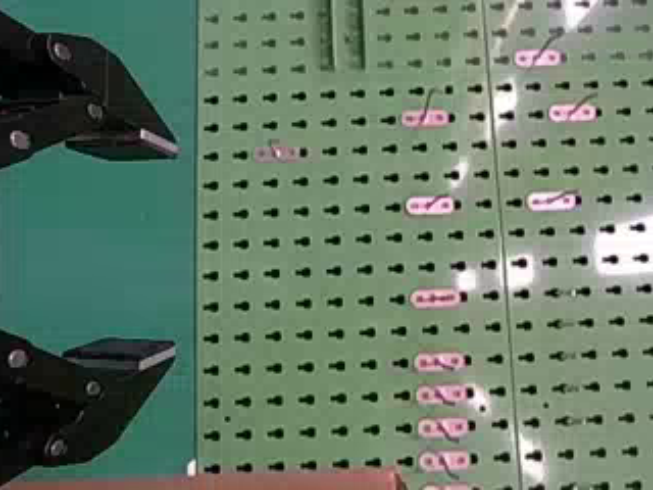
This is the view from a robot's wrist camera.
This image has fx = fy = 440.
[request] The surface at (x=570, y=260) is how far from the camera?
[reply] 0.702 meters
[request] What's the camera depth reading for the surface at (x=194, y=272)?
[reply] 0.748 meters
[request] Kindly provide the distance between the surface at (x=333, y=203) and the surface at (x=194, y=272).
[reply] 0.258 meters
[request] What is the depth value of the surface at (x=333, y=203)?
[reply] 0.747 meters
